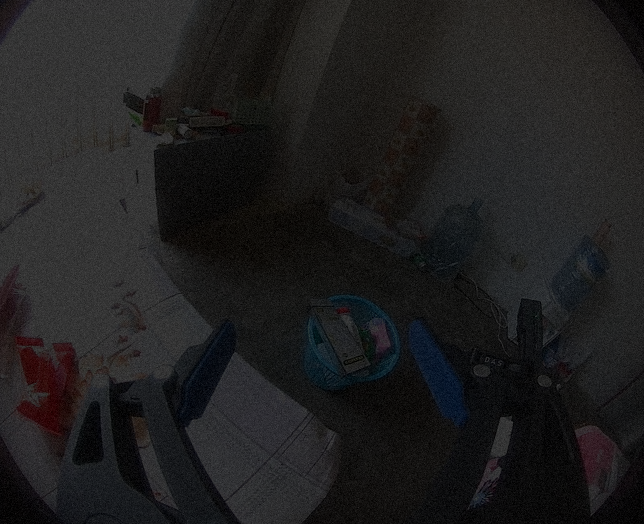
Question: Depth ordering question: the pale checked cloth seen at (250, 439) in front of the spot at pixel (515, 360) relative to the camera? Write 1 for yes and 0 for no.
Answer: 1

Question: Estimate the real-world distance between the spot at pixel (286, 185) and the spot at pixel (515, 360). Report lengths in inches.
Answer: Roughly 47.9 inches in a straight line.

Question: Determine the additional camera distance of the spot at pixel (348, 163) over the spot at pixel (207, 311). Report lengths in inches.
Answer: Depth difference is 30.8 inches.

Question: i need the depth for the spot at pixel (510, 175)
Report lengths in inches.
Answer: It's roughly 40.9 inches from the lens.

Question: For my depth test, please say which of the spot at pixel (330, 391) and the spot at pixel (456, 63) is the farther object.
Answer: The spot at pixel (456, 63).

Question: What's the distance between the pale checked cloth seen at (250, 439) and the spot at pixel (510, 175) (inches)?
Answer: The distance is about 60.5 inches.

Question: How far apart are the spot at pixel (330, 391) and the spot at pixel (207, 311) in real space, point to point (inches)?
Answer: Around 18.4 inches, point to point.

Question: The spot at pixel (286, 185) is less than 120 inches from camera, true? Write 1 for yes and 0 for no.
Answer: 1

